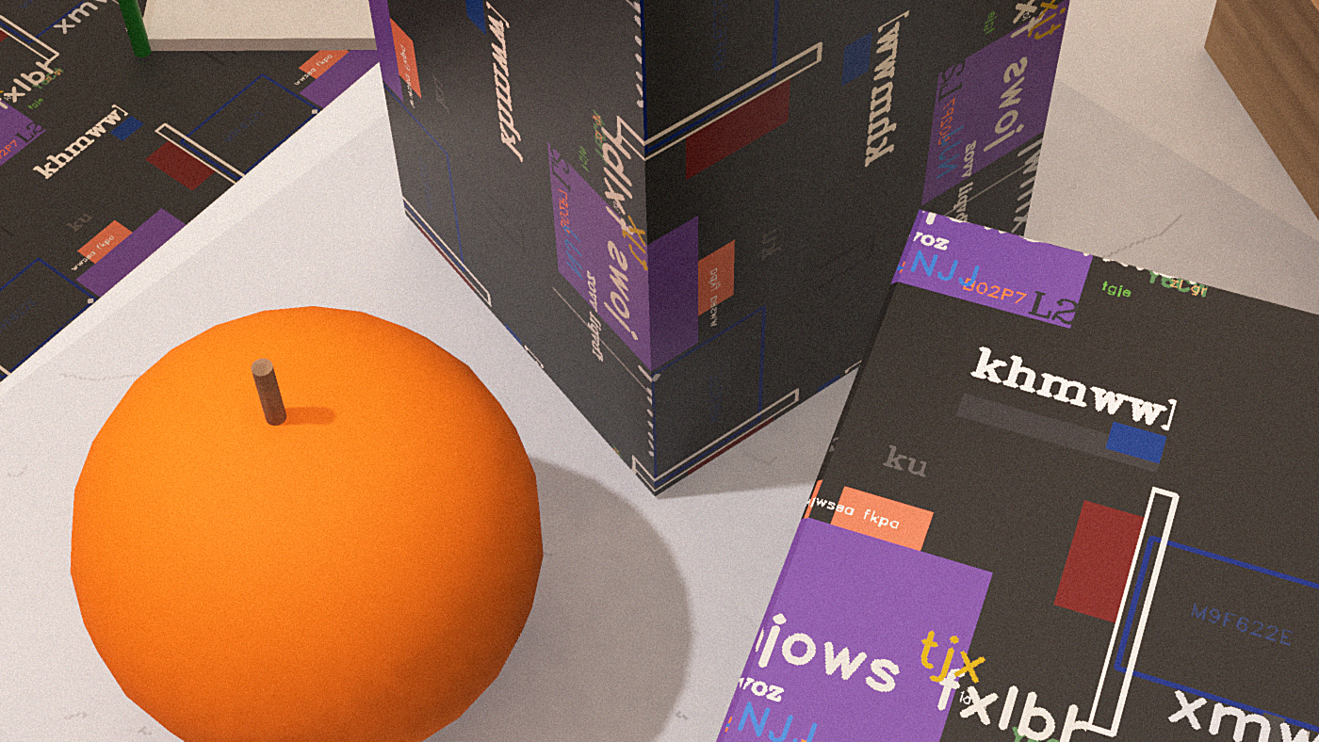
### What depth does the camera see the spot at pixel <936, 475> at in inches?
9.1 in

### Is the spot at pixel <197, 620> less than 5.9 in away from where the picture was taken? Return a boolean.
false

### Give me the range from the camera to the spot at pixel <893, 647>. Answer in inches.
8.7 in

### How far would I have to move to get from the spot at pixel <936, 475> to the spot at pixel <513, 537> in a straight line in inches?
2.3 in

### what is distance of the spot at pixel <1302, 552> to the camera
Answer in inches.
8.9 in

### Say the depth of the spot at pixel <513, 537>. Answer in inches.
10.3 in

